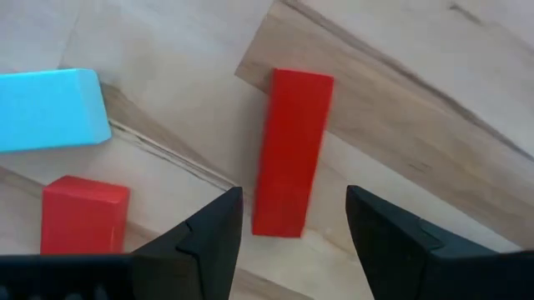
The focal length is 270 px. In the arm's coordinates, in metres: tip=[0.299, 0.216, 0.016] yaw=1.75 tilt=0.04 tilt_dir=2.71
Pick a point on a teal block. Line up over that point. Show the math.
Teal block: pixel (50, 110)
Where the gripper would land: (294, 181)
Error right in the image ~ -0.096 m
Error up in the image ~ 0.034 m
Image right, in the arm's axes = (cos(yaw), sin(yaw)) = (cos(1.75), sin(1.75)) = (-0.178, 0.984)
Image up, in the arm's axes = (-sin(yaw), cos(yaw)) = (-0.984, -0.178)
Move = error right * image right + error up * image up = -0.096 * (-0.178, 0.984) + 0.034 * (-0.984, -0.178) = (-0.016, -0.101) m
Goal = tip + move = (0.299, 0.216) + (-0.016, -0.101) = (0.283, 0.115) m
Distance to move = sqrt((-0.016)**2 + (-0.101)**2) = 0.102 m
Lined up before the move (within 0.02 m)? 0.102 >= 0.02, so no
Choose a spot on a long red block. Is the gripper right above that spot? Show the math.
Long red block: pixel (292, 150)
Where the gripper would land: (294, 181)
Error right in the image ~ -0.001 m
Error up in the image ~ 0.014 m
Image right, in the arm's axes = (cos(yaw), sin(yaw)) = (cos(1.75), sin(1.75)) = (-0.178, 0.984)
Image up, in the arm's axes = (-sin(yaw), cos(yaw)) = (-0.984, -0.178)
Move = error right * image right + error up * image up = -0.001 * (-0.178, 0.984) + 0.014 * (-0.984, -0.178) = (-0.014, -0.003) m
Goal = tip + move = (0.299, 0.216) + (-0.014, -0.003) = (0.285, 0.213) m
Distance to move = sqrt((-0.014)**2 + (-0.003)**2) = 0.014 m
Lined up (within 0.02 m)? 0.014 < 0.02, so yes
